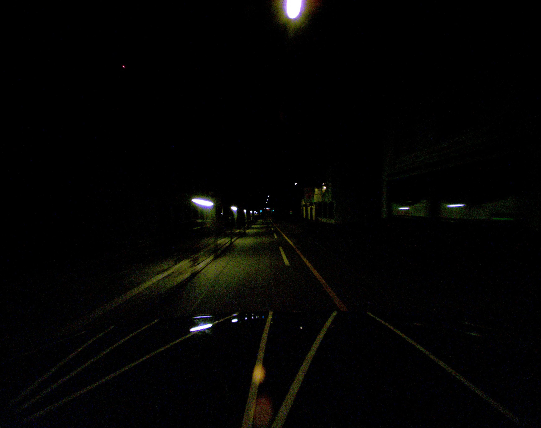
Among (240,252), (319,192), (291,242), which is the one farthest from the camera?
(319,192)

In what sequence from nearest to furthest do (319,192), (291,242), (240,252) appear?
(240,252), (291,242), (319,192)

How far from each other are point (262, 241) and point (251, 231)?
22.6 feet

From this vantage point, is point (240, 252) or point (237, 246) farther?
point (237, 246)

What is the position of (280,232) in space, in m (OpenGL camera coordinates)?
(0.78, -1.39, -16.61)

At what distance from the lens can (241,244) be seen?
10684mm

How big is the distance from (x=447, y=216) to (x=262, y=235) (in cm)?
1092

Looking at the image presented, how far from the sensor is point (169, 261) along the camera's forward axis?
704 cm

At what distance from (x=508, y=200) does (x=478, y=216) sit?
108cm

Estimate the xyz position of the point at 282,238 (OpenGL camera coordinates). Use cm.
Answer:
(69, -145, -1226)

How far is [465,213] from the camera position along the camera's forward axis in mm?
7978

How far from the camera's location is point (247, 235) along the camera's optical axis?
15228mm

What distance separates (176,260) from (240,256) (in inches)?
94.4

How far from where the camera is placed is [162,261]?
7048 millimetres

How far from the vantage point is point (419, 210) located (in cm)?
1045

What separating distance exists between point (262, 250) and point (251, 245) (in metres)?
1.76

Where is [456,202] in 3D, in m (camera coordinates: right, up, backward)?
(8.26, 0.59, -8.49)

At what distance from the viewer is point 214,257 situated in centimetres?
762

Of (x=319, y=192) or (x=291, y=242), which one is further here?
(x=319, y=192)

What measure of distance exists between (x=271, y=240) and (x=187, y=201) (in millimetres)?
21861

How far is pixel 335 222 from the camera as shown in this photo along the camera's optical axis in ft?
75.4

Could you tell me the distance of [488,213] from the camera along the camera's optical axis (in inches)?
283
